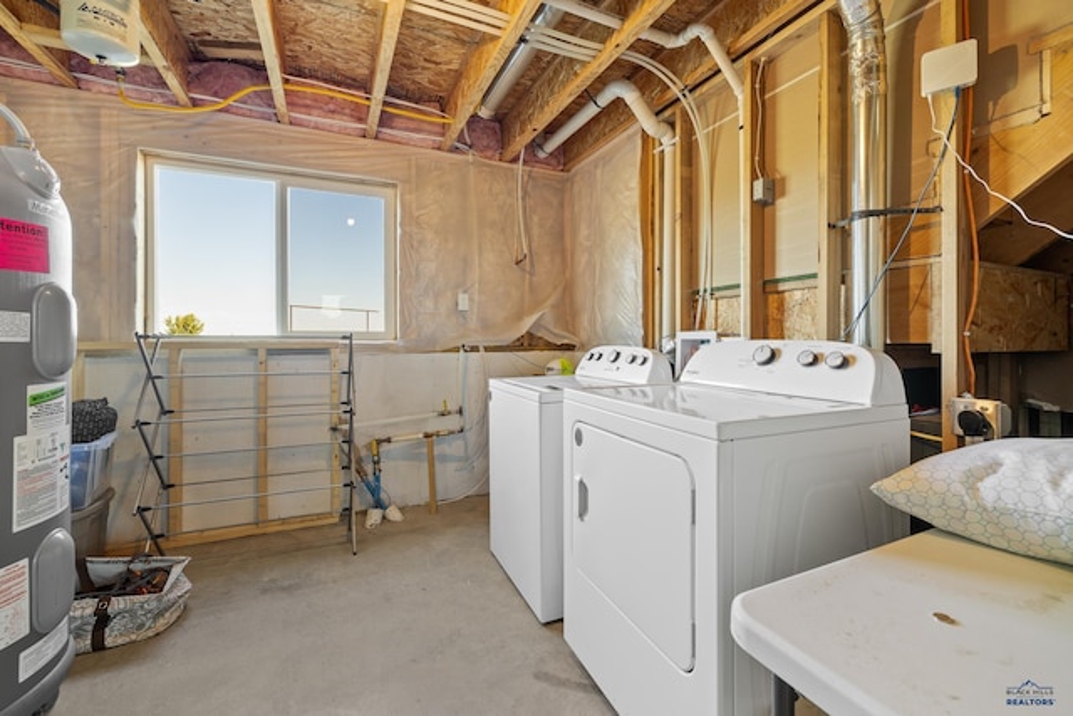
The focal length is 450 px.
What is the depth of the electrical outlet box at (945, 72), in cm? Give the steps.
Endpoints: (976, 40), (921, 96)
True size ≈ 21.4 cm
Size in pixels = √((976 − 921)² + (96 − 40)²) = 78 px
Distance from the camera = focal length × true size / size in pixels = 450 × 21.4 / 78 = 123.5 cm
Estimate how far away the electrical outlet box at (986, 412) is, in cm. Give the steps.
Endpoints: (951, 415), (1011, 422)
True size ≈ 15.9 cm
Size in pixels = √((1011 − 951)² + (422 − 415)²) = 60 px
Distance from the camera = focal length × true size / size in pixels = 450 × 15.9 / 60 = 119.2 cm
